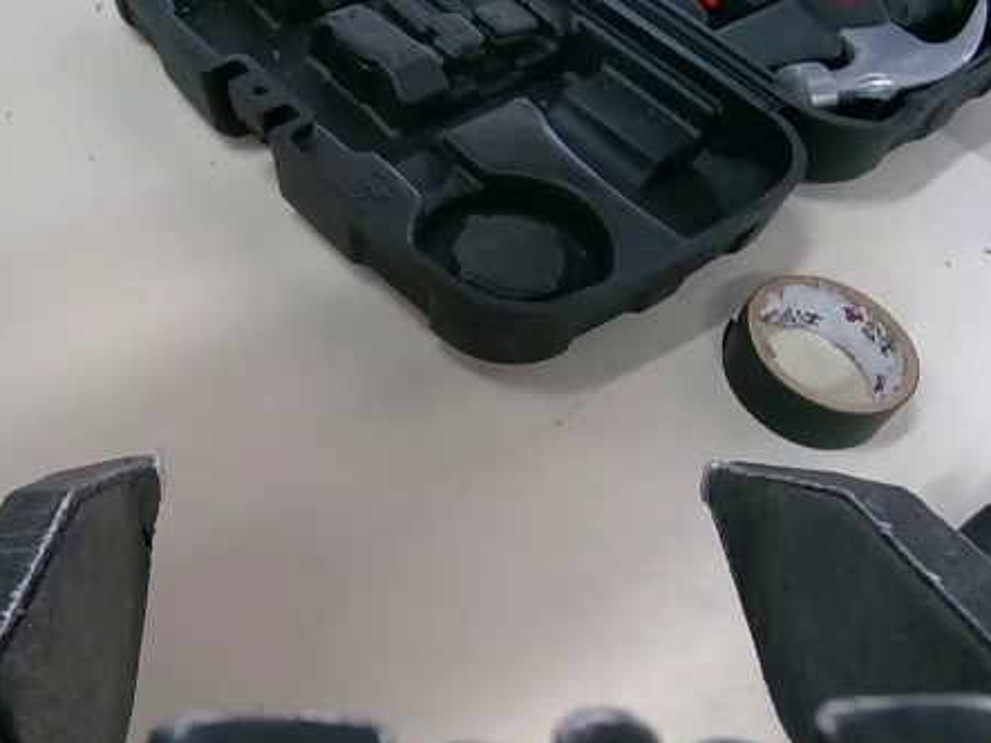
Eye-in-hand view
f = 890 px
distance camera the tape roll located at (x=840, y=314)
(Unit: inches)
9.6 in
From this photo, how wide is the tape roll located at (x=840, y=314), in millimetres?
48 mm
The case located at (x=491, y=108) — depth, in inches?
11.6 in
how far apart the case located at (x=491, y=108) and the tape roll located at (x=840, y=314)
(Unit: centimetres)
13.0 cm
